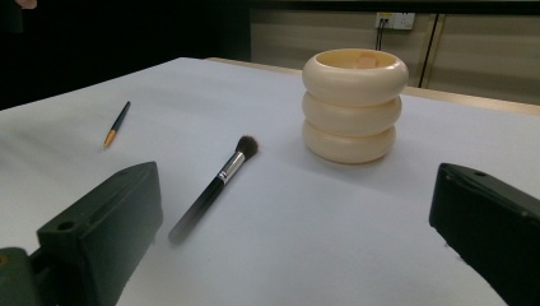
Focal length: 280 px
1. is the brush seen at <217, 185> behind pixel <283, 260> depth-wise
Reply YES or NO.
YES
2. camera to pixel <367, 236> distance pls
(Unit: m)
The camera is 0.213m from pixel <367, 236>.
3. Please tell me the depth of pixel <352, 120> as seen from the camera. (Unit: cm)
I'd say 26.1cm.
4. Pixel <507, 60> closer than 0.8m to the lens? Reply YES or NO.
NO
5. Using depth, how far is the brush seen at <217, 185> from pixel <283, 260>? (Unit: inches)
Close to 3.8in.
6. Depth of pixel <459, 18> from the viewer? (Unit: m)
1.232m.
